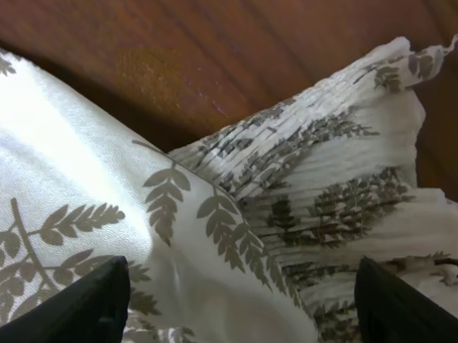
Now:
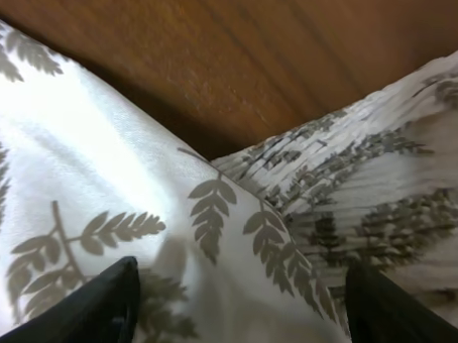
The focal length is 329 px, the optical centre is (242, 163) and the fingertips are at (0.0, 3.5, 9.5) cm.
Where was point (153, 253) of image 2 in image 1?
[112, 240]
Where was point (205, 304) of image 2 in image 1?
[163, 284]
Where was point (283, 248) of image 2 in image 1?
[235, 229]
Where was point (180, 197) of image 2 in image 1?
[135, 186]
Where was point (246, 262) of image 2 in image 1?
[198, 243]
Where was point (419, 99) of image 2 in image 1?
[359, 85]
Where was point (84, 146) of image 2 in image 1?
[41, 144]
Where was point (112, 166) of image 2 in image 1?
[69, 161]
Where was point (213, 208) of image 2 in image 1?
[167, 195]
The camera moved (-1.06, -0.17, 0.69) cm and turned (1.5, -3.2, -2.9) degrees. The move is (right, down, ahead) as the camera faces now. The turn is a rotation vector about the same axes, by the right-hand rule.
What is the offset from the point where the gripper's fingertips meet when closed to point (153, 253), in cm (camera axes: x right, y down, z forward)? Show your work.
Same point in image 1: (112, 240)
Lens distortion: small
Without the rotation = (112, 240) rotated by (-1.5, 3.2, 2.9) degrees = (128, 241)
Shift in x = 128 - 153 = -25 px
Pixels from centre = 128 - 242 = -114 px
Depth = (focal length * move right - pixels from centre * move ahead) / shift = (329 * (-1.06) - (-114) * 0.69) / (-25) = (-348.74 - (-78.66)) / (-25) = -270.08 / (-25) = 10.8 cm
Right of the camera = (x - centre x) * depth / focal length = (153 - 242) * 10.8 / 329 = -2.9 cm
Down from the camera = (y - centre y) * depth / focal length = (253 - 163) * 10.8 / 329 = 3.0 cm
From the fingertips = (right, down, depth) - fingertips = (-2.9, 3.0, 10.8) - (0.0, 3.5, 9.5) = (-2.9, -0.5, 1.3) cm
Would closing now pinch that exact spot? maybe
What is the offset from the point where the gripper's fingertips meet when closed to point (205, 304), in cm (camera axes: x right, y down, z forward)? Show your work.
Same point in image 1: (163, 284)
Lens distortion: small
Without the rotation = (163, 284) rotated by (-1.5, 3.2, 2.9) degrees = (175, 289)
Shift in x = 175 - 205 = -30 px
Pixels from centre = 175 - 242 = -67 px
Depth = (focal length * move right - pixels from centre * move ahead) / shift = (329 * (-1.06) - (-67) * 0.69) / (-30) = (-348.74 - (-46.23)) / (-30) = -302.51 / (-30) = 10.1 cm
Right of the camera = (x - centre x) * depth / focal length = (205 - 242) * 10.1 / 329 = -1.1 cm
Down from the camera = (y - centre y) * depth / focal length = (304 - 163) * 10.1 / 329 = 4.3 cm
From the fingertips = (right, down, depth) - fingertips = (-1.1, 4.3, 10.1) - (0.0, 3.5, 9.5) = (-1.1, 0.8, 0.6) cm
Would closing now pinch that exact spot? maybe
